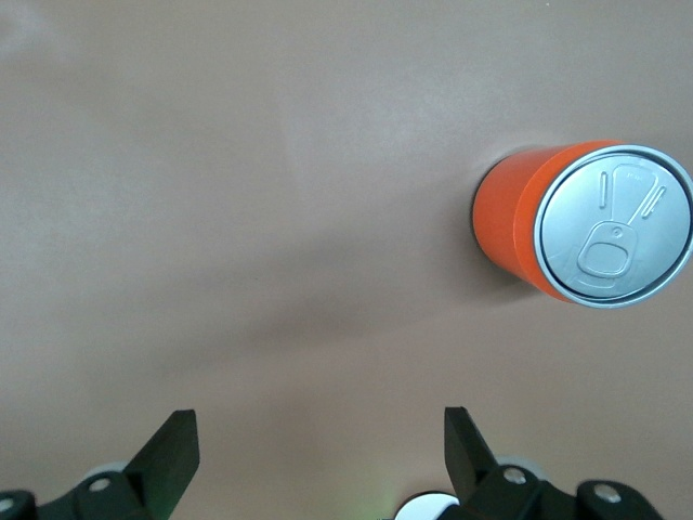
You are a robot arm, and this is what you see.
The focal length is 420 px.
Prompt: What side-to-side motion aligns the claw with the can? Use cm. Format: JSON Count left as positive.
Response: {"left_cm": -24.9}

Prompt: How far forward until the jaws are level with the can? Use cm. Format: JSON
Response: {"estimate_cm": 25.8}

